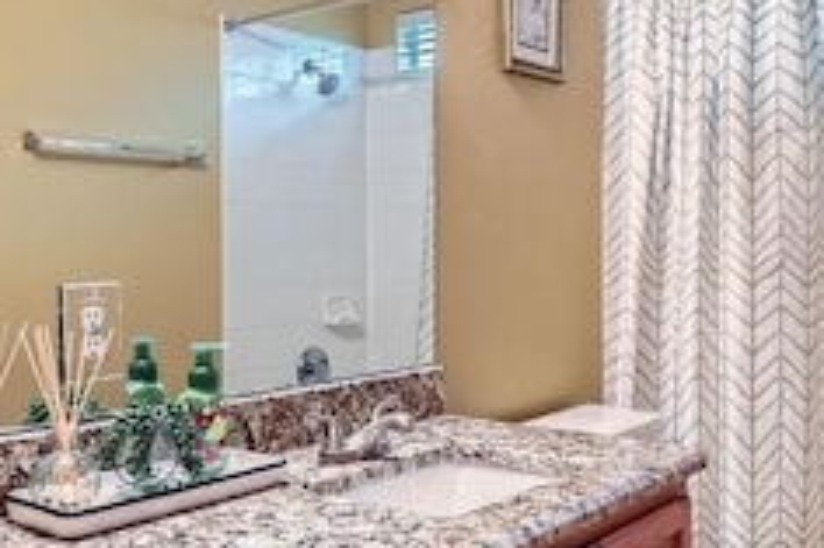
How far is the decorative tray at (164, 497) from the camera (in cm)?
126.2
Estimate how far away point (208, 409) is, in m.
1.47
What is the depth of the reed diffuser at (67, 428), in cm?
134.0
